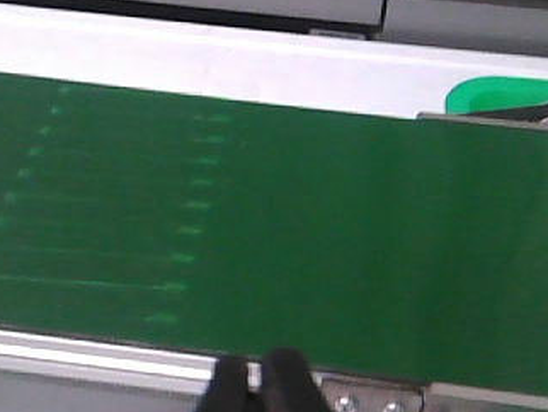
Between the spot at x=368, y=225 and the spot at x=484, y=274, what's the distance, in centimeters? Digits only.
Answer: 4.7
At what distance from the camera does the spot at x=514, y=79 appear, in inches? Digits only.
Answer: 19.0
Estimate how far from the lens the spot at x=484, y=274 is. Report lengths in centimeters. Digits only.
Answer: 31.3
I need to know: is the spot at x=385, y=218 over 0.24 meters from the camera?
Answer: yep
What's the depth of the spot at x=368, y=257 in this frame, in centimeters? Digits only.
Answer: 31.6
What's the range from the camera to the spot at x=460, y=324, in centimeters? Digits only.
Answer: 29.4
